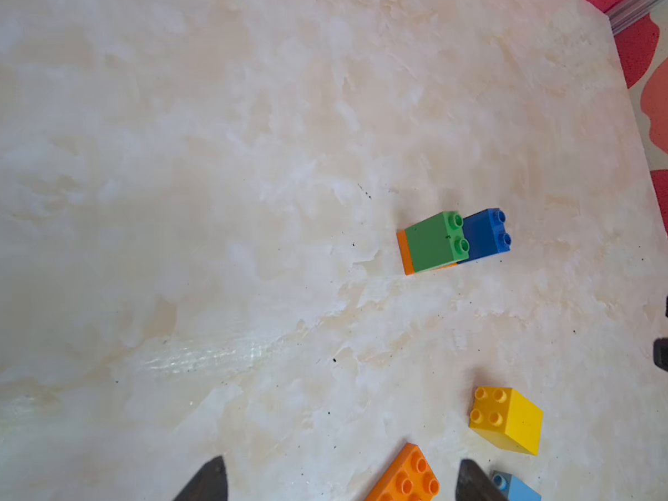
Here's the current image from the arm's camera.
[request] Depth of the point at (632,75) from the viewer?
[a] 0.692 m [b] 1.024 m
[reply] a
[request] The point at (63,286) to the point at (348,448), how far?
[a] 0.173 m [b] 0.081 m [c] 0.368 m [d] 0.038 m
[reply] a
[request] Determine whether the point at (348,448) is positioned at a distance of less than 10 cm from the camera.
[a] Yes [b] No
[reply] b
